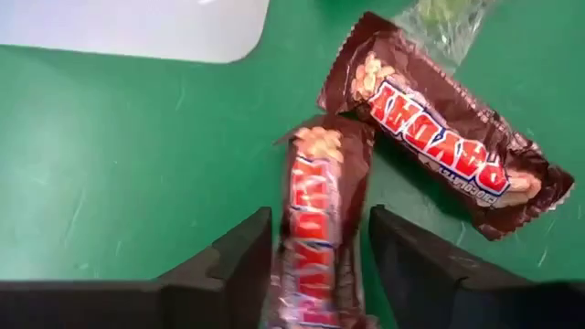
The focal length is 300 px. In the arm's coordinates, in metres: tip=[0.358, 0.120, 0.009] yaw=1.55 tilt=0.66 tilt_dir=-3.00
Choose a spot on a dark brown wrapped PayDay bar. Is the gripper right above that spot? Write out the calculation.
Dark brown wrapped PayDay bar: pixel (314, 239)
Going straight down, the gripper lands at: (322, 219)
Gap right in the image ≈ -0.003 m
Gap up in the image ≈ -0.008 m
Image right, in the arm's axes = (cos(yaw), sin(yaw)) = (cos(1.55), sin(1.55)) = (0.021, 1.000)
Image up, in the arm's axes = (-sin(yaw), cos(yaw)) = (-1.000, 0.021)
Move = gap right × image right + gap up × image up = -0.003 × (0.021, 1.000) + (-0.008) × (-1.000, 0.021) = (0.008, -0.003) m
Goal = tip + move = (0.358, 0.120) + (0.008, -0.003) = (0.366, 0.117) m
Distance to move = √(0.008² + (-0.003)²) = 0.009 m
Lined up (within 0.02 m)? 0.009 < 0.02, so yes
